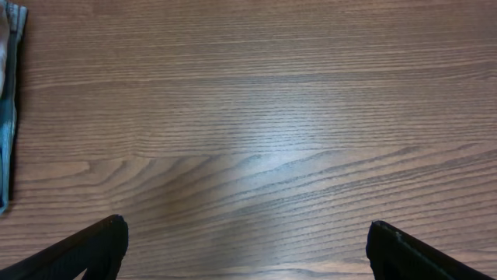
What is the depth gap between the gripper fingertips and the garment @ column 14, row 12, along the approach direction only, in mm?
240 millimeters.
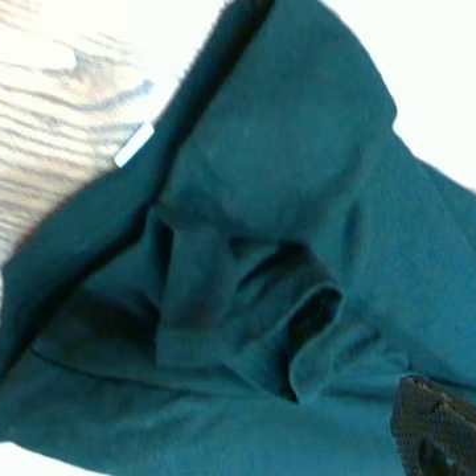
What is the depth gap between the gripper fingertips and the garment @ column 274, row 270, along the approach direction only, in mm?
131 millimeters.
